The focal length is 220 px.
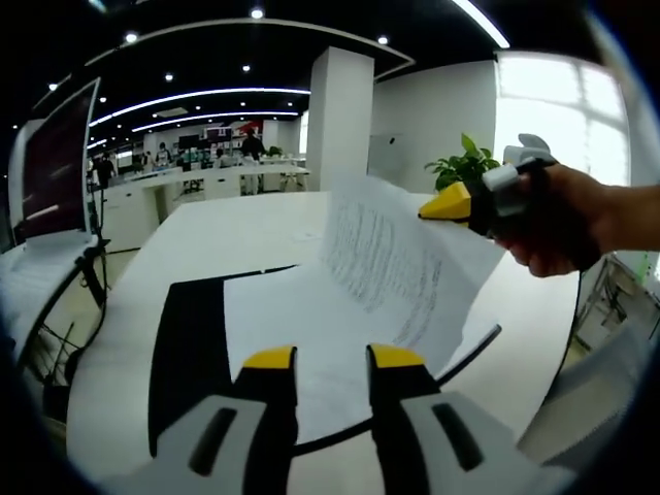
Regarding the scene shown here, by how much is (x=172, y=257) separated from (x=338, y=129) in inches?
109.23

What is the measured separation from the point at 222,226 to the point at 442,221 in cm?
60.9

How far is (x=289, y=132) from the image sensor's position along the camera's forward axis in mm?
6112

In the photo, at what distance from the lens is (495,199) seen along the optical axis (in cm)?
13.7

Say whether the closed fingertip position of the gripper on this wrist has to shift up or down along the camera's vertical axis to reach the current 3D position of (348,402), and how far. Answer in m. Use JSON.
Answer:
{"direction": "down", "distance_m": 0.095}

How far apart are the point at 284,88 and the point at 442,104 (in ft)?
11.954

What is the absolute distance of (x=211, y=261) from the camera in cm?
41.1

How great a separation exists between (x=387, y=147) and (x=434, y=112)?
41.82 inches

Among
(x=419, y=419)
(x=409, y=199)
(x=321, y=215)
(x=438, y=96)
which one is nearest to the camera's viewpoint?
(x=419, y=419)

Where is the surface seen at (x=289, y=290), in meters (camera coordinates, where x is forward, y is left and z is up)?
(0.342, 0.070, -0.070)

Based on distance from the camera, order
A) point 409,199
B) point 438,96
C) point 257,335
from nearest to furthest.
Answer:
point 409,199 < point 257,335 < point 438,96

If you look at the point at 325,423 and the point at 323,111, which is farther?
the point at 323,111

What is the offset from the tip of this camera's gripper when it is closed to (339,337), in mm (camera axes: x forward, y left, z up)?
(139, -6, -55)

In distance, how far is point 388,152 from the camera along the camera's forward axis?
129.90 inches

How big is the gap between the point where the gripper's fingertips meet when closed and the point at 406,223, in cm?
14.0

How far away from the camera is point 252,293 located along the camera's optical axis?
32.8 centimetres

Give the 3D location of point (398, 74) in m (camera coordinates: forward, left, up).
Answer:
(2.837, -1.186, 3.089)

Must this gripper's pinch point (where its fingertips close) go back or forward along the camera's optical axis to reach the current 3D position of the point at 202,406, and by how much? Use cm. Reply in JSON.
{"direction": "back", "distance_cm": 6.8}

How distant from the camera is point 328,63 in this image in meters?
2.132

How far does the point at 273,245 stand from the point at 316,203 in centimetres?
43.2

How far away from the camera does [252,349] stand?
0.229 m

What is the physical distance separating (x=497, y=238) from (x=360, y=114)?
3124 millimetres

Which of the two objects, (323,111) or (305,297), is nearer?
(305,297)

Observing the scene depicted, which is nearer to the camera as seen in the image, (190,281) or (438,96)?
(190,281)

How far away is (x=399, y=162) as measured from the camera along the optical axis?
3.170 metres

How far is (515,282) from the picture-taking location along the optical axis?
39.0 cm

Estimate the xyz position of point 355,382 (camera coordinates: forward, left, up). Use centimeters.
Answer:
(19.5, -2.4, -14.2)
